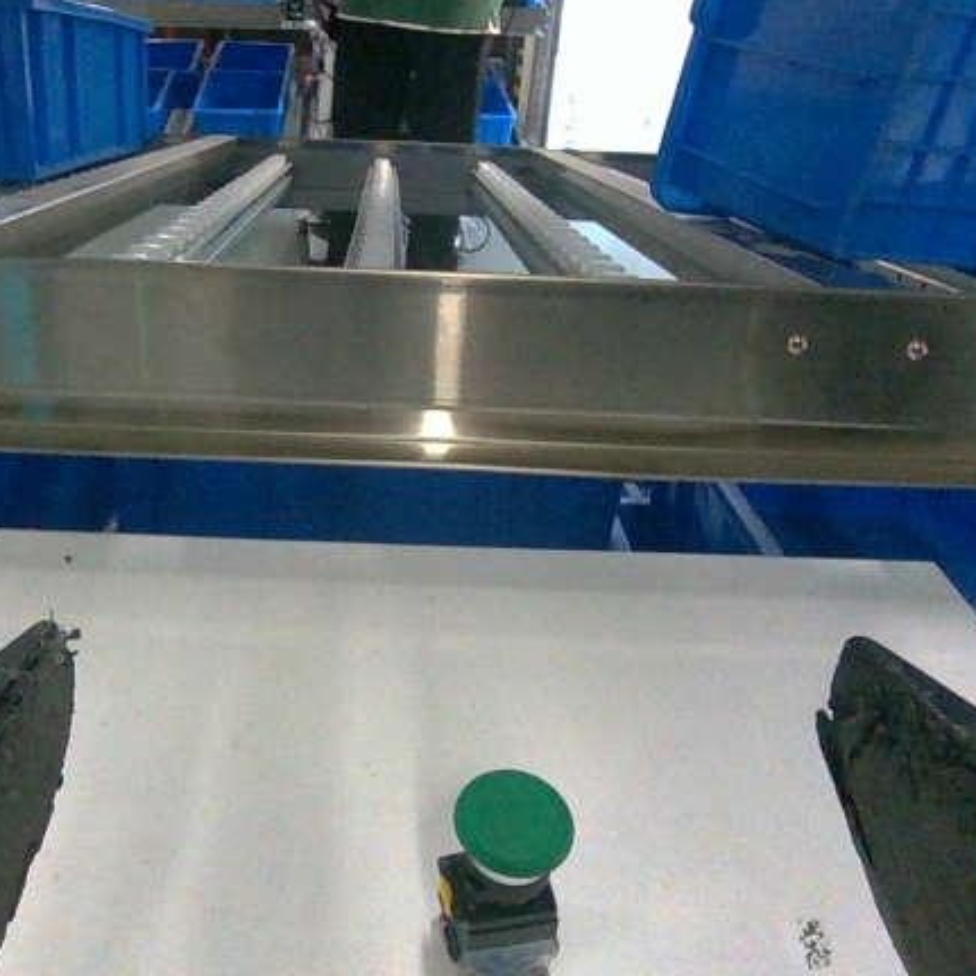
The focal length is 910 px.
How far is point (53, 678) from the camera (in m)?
0.10
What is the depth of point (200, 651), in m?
0.45
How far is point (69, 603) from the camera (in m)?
0.47
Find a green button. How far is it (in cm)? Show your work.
Position in the image: (512, 818)
Opposite edges: (456, 824), (571, 824)
Apparent size = 571 - 456 = 115 px
True size: about 3.6 cm
Depth = focal length * true size / apparent size = 910 * 3.6 / 115 = 28.5 cm
